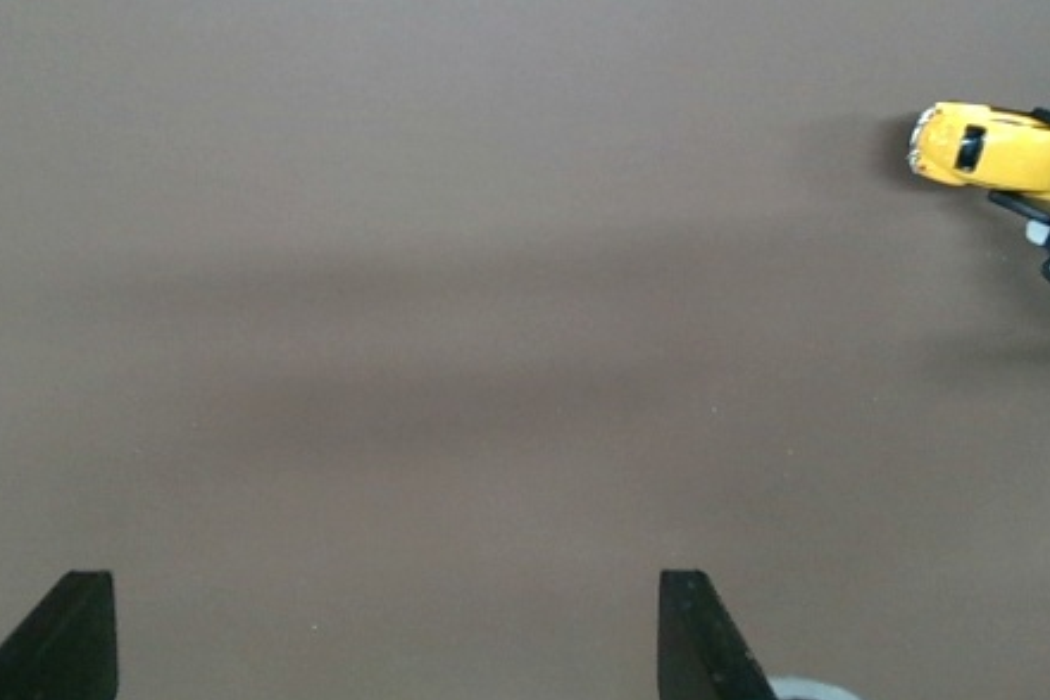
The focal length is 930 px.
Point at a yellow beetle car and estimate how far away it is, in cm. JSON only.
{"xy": [967, 144], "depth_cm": 52.5}
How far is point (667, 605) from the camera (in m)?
0.144
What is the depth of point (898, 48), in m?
0.558
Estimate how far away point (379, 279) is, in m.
0.581
